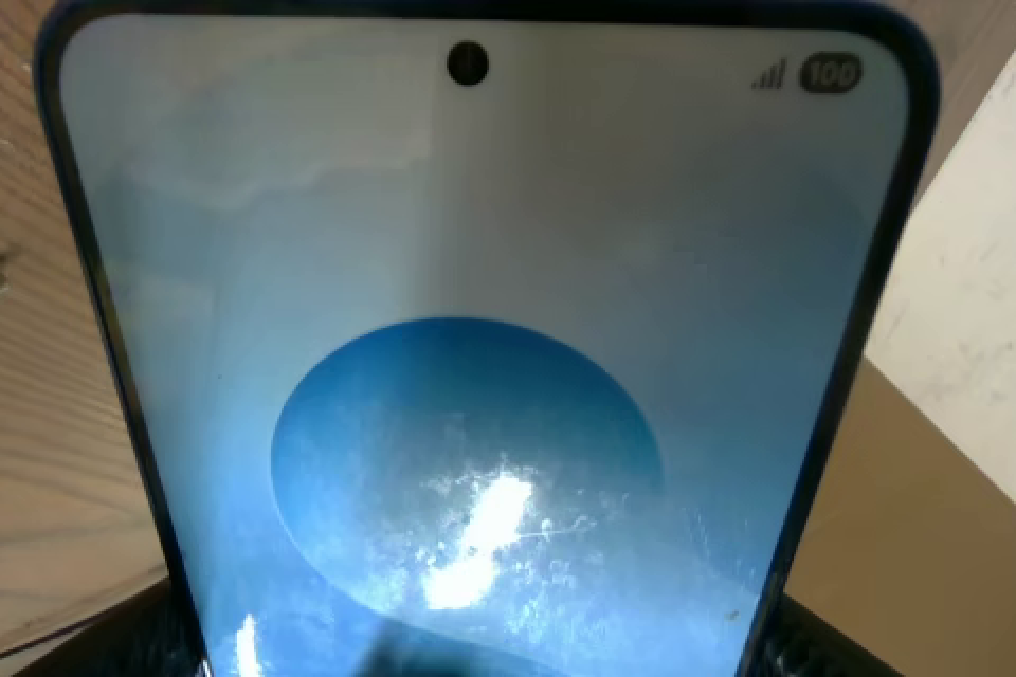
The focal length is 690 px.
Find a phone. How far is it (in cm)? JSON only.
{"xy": [485, 235], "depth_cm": 6.8}
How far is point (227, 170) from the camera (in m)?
0.066
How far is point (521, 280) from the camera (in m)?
0.070
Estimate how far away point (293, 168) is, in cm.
6.6
